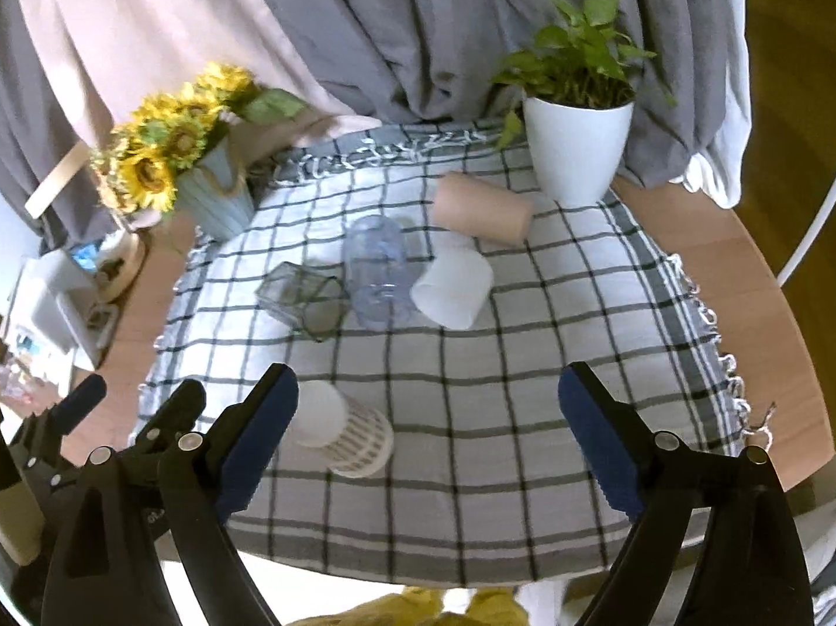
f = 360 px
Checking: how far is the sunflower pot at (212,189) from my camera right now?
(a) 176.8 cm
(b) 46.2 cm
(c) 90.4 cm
(b) 46.2 cm
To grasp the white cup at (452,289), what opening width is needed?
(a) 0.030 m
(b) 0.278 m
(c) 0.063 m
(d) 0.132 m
(c) 0.063 m
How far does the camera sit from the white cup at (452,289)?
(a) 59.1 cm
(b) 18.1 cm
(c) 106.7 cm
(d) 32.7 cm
(d) 32.7 cm
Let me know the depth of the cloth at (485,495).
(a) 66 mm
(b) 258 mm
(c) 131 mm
(b) 258 mm
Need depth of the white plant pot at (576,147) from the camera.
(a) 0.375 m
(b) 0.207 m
(a) 0.375 m
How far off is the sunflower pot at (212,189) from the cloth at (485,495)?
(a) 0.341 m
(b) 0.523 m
(b) 0.523 m
